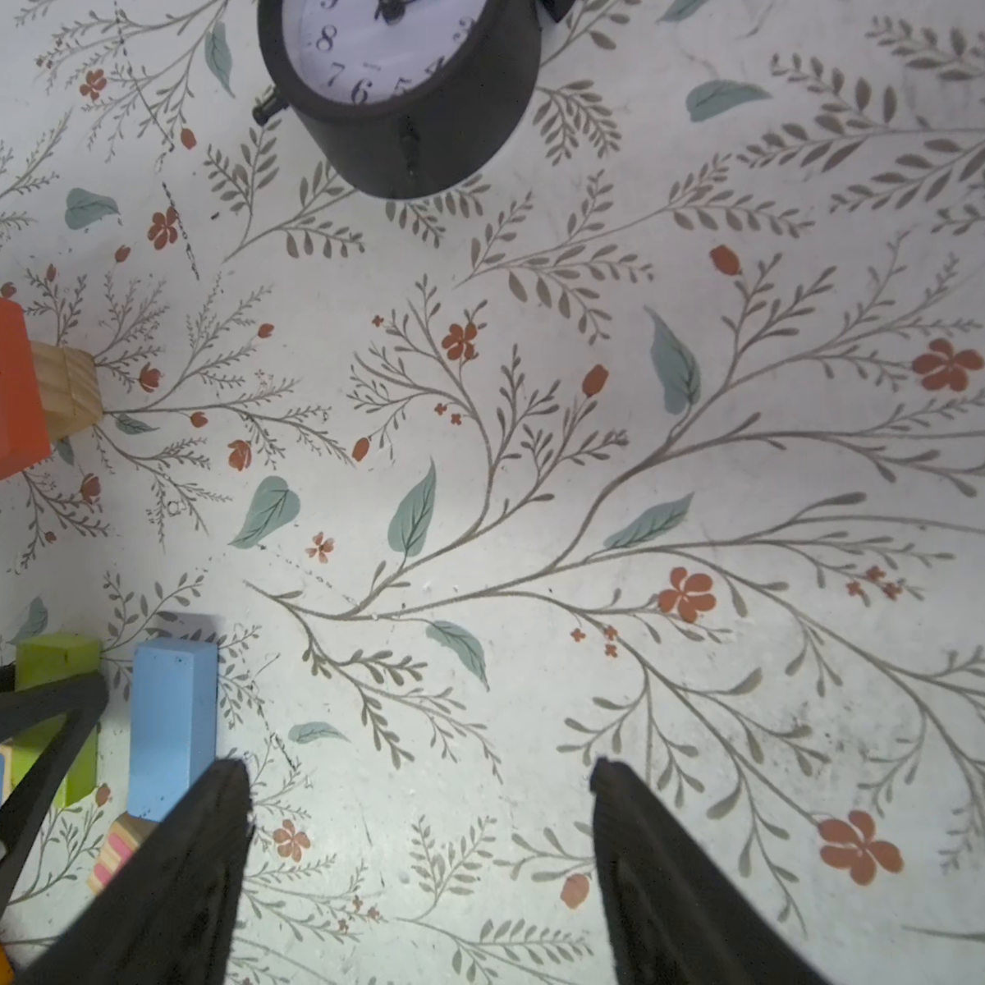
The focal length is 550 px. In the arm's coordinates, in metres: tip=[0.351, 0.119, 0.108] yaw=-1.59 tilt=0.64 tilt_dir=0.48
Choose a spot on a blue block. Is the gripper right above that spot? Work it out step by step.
Blue block: at (171, 671)
Where the gripper would land: (511, 667)
Gap right in the image ≈ -0.125 m
Gap up in the image ≈ -0.007 m
Image right, in the arm's axes = (cos(yaw), sin(yaw)) = (cos(-1.59), sin(-1.59)) = (-0.019, -1.000)
Image up, in the arm's axes = (-sin(yaw), cos(yaw)) = (1.000, -0.019)
Move = gap right × image right + gap up × image up = -0.125 × (-0.019, -1.000) + (-0.007) × (1.000, -0.019) = (-0.005, 0.125) m
Goal = tip + move = (0.351, 0.119) + (-0.005, 0.125) = (0.346, 0.244) m
Length of the move = √((-0.005)² + 0.125²) = 0.125 m
Lined up (within 0.02 m)? 0.125 ≥ 0.02, so no
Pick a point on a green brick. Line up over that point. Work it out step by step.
Green brick: at (61, 654)
Where the gripper would land: (511, 667)
Gap right in the image ≈ -0.179 m
Gap up in the image ≈ -0.004 m
Image right, in the arm's axes = (cos(yaw), sin(yaw)) = (cos(-1.59), sin(-1.59)) = (-0.019, -1.000)
Image up, in the arm's axes = (-sin(yaw), cos(yaw)) = (1.000, -0.019)
Move = gap right × image right + gap up × image up = -0.179 × (-0.019, -1.000) + (-0.004) × (1.000, -0.019) = (-0.001, 0.179) m
Goal = tip + move = (0.351, 0.119) + (-0.001, 0.179) = (0.350, 0.298) m
Length of the move = √((-0.001)² + 0.179²) = 0.179 m
Lined up to begin with (within 0.02 m)? 0.179 ≥ 0.02, so no
